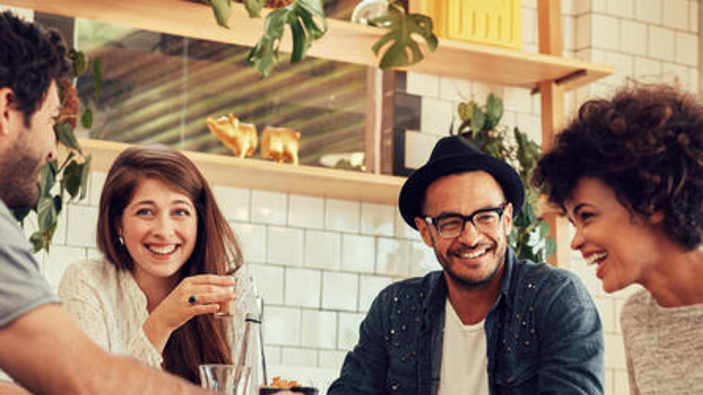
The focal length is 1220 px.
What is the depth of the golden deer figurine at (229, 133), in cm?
401.2
